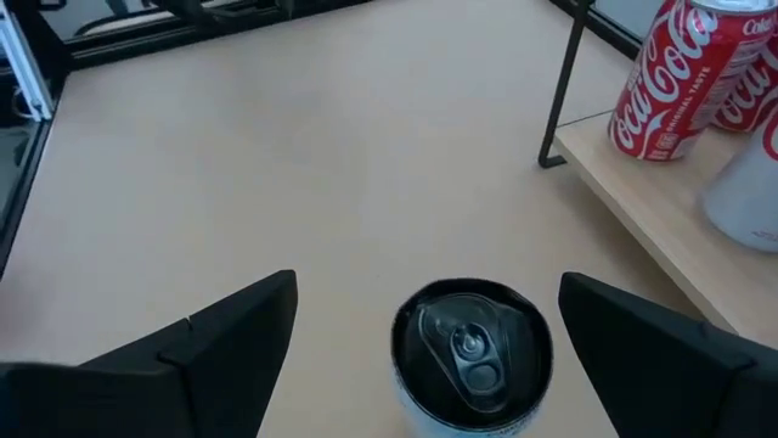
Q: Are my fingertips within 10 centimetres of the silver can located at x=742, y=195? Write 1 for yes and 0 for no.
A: 0
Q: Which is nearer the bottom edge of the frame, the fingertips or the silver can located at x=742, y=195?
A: the fingertips
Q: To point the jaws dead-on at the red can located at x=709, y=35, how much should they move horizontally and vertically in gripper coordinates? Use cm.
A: 18.5 right, 7.8 up
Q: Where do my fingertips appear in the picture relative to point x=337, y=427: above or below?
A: above
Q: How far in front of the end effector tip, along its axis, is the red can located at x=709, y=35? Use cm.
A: 17.0
